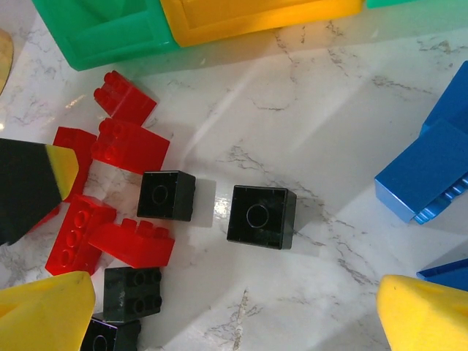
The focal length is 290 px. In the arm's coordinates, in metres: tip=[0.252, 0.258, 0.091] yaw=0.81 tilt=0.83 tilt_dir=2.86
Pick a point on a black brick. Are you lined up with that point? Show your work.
Black brick: pixel (261, 216)
Going straight down, the gripper lands at: (300, 277)
Gap right in the picture ≈ -0.013 m
Gap up in the picture ≈ 0.031 m
Picture right, in the arm's axes = (cos(yaw), sin(yaw)) = (cos(0.81), sin(0.81)) = (0.689, 0.724)
Picture up, in the arm's axes = (-sin(yaw), cos(yaw)) = (-0.724, 0.689)
Move = gap right × picture right + gap up × picture up = -0.013 × (0.689, 0.724) + 0.031 × (-0.724, 0.689) = (-0.031, 0.012) m
Target = tip + move = (0.252, 0.258) + (-0.031, 0.012) = (0.221, 0.270) m
Distance to move = √((-0.031)² + 0.012²) = 0.033 m
Lined up (within 0.02 m)? 0.033 ≥ 0.02, so no
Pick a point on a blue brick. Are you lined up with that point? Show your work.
Blue brick: pixel (431, 176)
Going straight down, the gripper lands at: (300, 277)
Gap right in the picture ≈ 0.062 m
Gap up in the picture ≈ 0.037 m
Picture right, in the arm's axes = (cos(yaw), sin(yaw)) = (cos(0.81), sin(0.81)) = (0.689, 0.724)
Picture up, in the arm's axes = (-sin(yaw), cos(yaw)) = (-0.724, 0.689)
Move = gap right × picture right + gap up × picture up = 0.062 × (0.689, 0.724) + 0.037 × (-0.724, 0.689) = (0.016, 0.070) m
Target = tip + move = (0.252, 0.258) + (0.016, 0.070) = (0.268, 0.328) m
Distance to move = √(0.016² + 0.070²) = 0.072 m
Lined up (within 0.02 m)? 0.072 ≥ 0.02, so no
